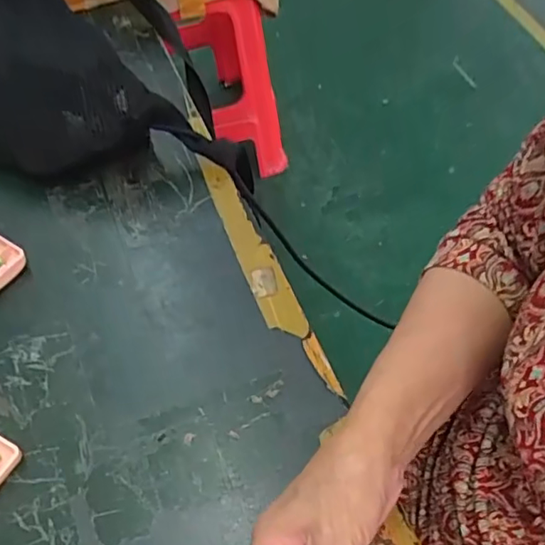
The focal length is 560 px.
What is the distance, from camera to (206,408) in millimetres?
377

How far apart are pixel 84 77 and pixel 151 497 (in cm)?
33.0

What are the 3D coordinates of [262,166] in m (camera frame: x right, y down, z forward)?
(-0.029, -0.270, 1.727)

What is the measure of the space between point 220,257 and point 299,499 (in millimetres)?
235

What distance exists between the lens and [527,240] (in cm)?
34.1

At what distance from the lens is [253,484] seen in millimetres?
339

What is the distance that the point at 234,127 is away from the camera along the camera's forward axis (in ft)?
5.137

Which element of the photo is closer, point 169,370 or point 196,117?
point 169,370

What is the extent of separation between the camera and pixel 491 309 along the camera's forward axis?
342mm

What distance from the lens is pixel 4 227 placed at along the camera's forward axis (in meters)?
0.486

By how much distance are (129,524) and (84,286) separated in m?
0.198

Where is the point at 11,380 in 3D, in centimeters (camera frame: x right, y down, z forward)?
(-18.8, 8.2, 39.6)

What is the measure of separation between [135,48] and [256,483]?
0.467 m

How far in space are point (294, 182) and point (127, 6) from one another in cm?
100.0

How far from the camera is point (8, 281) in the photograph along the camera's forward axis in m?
0.448

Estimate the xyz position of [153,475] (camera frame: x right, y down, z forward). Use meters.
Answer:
(-0.079, 0.136, 0.345)

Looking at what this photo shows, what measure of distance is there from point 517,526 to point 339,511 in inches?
5.37

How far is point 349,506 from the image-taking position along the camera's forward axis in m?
0.253

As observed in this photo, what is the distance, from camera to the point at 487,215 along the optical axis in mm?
385
